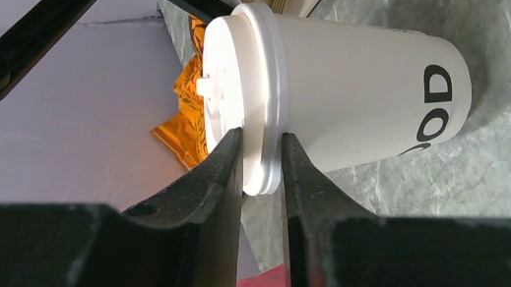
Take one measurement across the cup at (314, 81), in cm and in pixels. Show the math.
Actual size ≈ 13.1 cm
Opposite edges: (205, 113), (450, 43)
Size in pixels = √((450 - 205)² + (113 - 43)²) = 255 px
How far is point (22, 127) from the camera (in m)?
0.462
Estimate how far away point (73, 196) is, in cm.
44.7
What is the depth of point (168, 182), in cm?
50.5
